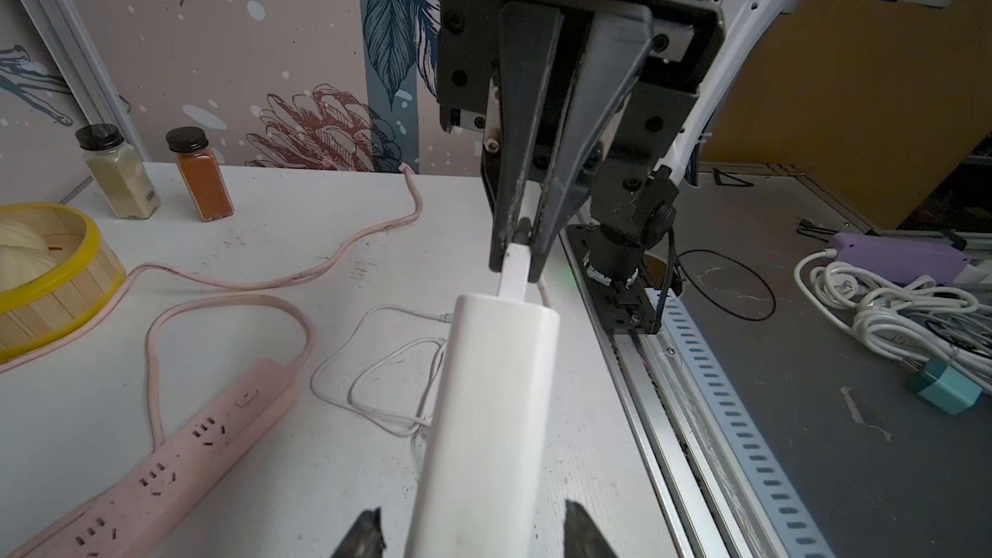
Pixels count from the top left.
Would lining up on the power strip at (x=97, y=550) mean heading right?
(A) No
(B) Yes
(A)
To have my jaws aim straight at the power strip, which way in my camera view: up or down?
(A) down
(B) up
(A)
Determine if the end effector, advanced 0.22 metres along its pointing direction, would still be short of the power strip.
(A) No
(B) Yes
(A)
